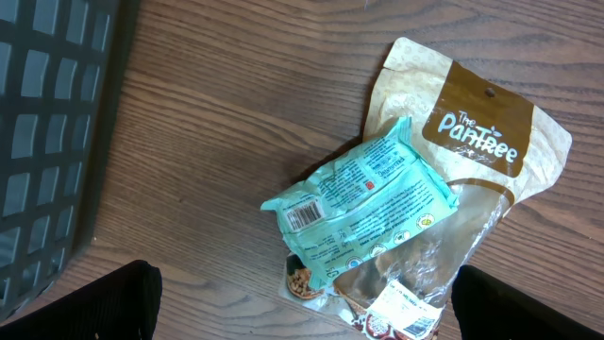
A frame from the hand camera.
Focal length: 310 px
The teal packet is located 13.0 centimetres from the end effector's fingertips.
